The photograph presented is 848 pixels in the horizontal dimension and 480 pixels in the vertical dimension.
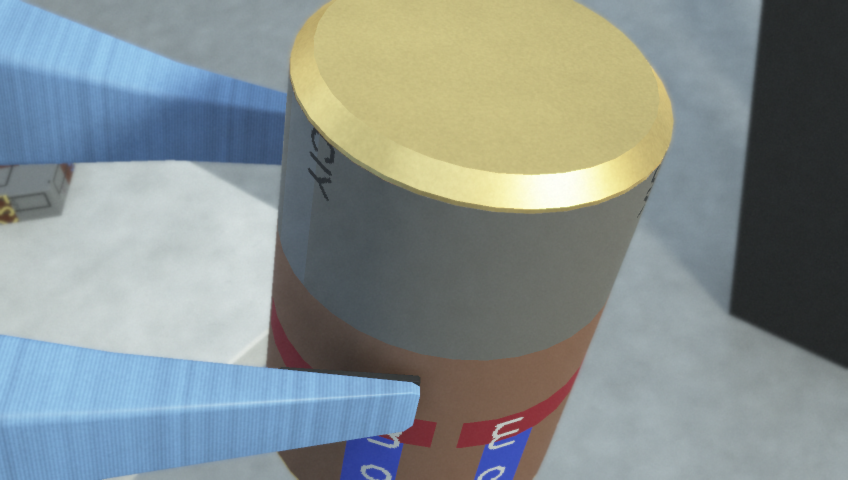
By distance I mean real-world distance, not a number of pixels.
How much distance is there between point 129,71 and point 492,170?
114 mm

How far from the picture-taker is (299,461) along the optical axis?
24.3cm

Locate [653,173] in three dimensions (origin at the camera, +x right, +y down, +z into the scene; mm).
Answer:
(42, -12, 190)

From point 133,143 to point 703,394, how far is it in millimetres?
1520

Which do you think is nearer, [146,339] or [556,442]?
[146,339]

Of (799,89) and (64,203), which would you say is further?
(799,89)

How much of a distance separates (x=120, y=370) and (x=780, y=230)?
1.511 m

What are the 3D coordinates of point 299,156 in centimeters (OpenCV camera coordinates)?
(-2.3, -1.5, 19.3)

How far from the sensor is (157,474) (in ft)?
5.519

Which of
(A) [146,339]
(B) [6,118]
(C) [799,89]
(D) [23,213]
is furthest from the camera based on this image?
(C) [799,89]

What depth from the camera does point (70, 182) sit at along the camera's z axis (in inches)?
34.40

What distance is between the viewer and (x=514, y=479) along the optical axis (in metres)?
0.243

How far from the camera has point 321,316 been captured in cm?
20.8

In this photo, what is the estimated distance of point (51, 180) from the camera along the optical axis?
0.833 m

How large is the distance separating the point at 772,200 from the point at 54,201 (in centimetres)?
108.5

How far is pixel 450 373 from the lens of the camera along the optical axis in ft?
0.667

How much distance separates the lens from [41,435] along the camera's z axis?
0.180m
